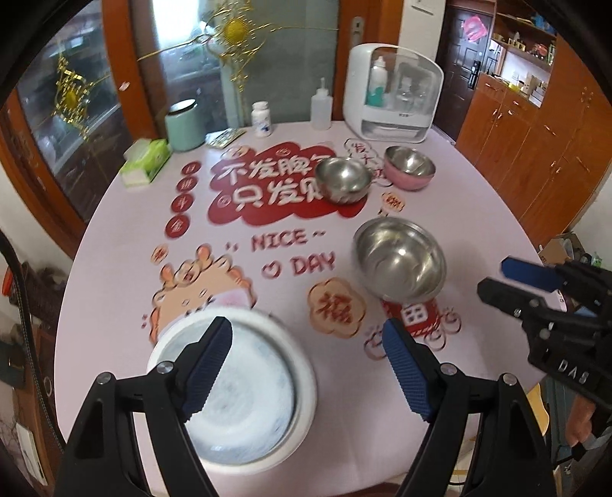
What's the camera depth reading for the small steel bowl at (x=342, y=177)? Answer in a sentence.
The small steel bowl at (x=342, y=177) has a depth from the camera of 0.44 m.
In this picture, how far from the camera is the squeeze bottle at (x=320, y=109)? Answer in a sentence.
The squeeze bottle at (x=320, y=109) is at a depth of 0.58 m.
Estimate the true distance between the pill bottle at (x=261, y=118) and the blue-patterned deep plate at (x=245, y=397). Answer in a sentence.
Taking depth into account, the pill bottle at (x=261, y=118) and the blue-patterned deep plate at (x=245, y=397) are 0.63 m apart.
